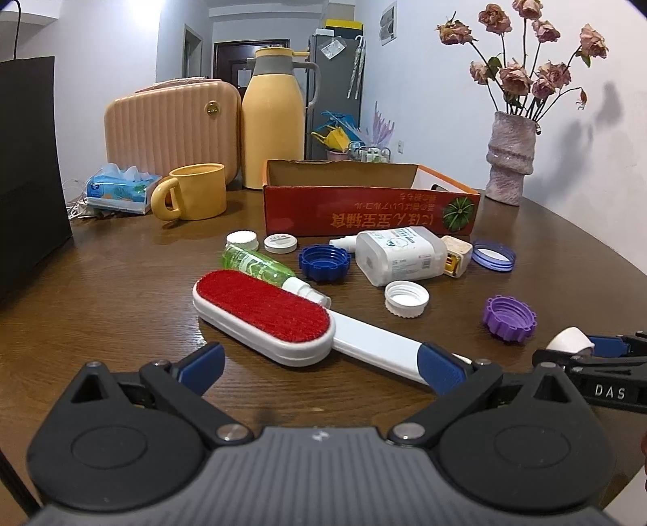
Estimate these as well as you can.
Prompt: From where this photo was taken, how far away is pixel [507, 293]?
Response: Depth: 30.9 centimeters.

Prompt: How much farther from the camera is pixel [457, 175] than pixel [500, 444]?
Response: Just about 125.5 centimeters.

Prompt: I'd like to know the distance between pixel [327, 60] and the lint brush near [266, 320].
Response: I get 323.1 centimeters.

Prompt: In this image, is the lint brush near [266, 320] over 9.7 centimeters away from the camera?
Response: yes

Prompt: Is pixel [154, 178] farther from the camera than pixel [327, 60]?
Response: no

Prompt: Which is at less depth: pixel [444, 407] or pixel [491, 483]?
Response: Pixel [491, 483] is closer.

